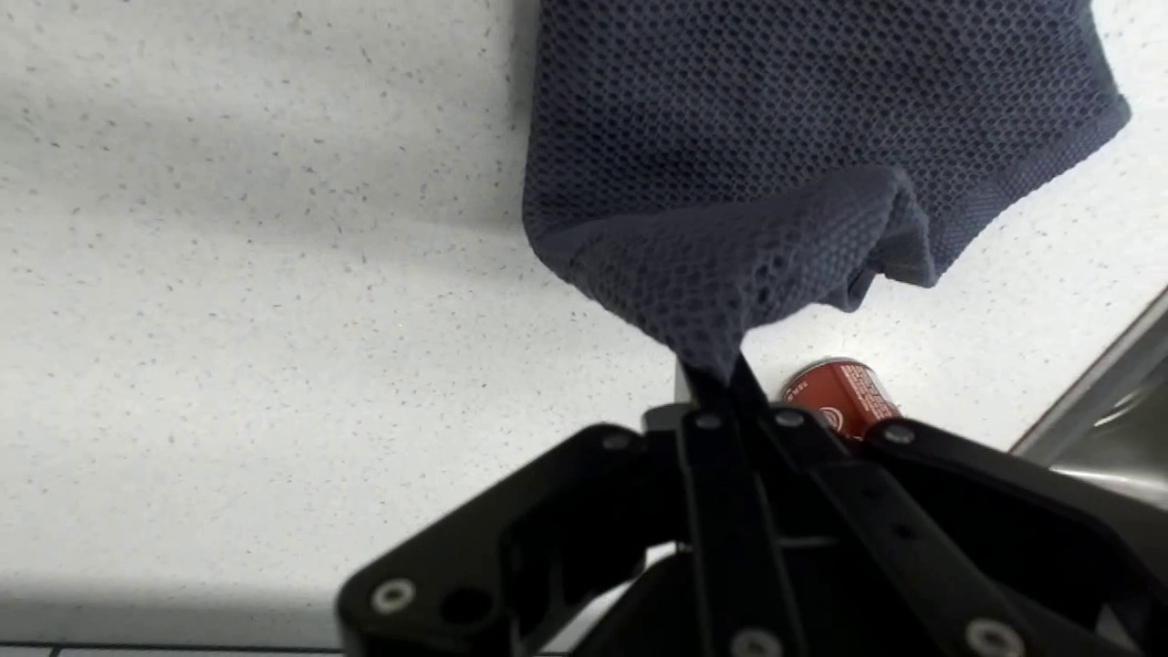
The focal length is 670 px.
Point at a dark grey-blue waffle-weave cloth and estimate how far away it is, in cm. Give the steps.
Location: (785, 147)
Opposite edges: (525, 188), (1035, 188)
Apparent span = 1035 − 525 = 510 px
True span ≈ 21.8 cm
Depth = focal length × true span ÷ apparent span = 670 × 21.8 ÷ 510 = 28.6 cm
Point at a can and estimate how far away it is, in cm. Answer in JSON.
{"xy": [837, 389], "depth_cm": 34.8}
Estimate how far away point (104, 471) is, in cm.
36.3
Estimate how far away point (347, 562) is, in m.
0.440
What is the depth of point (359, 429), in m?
0.364
